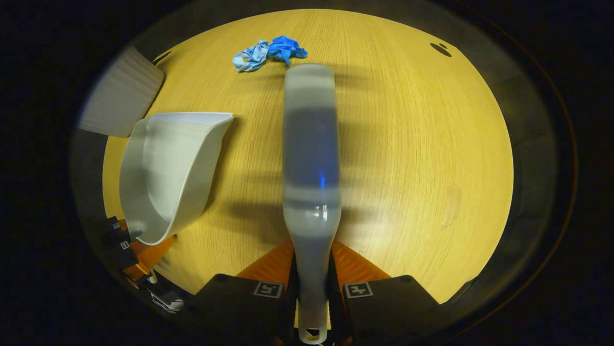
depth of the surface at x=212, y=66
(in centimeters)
Roughly 16.0 centimeters from the viewpoint.
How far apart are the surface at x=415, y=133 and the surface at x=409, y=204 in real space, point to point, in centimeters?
Estimated: 8.4 centimeters.
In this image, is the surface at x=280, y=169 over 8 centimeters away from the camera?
yes
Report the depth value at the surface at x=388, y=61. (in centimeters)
14.4 centimeters, roughly.
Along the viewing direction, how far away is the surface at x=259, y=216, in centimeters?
Estimated at 14.4 centimeters.
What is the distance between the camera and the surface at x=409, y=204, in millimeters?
Close to 134 millimeters.
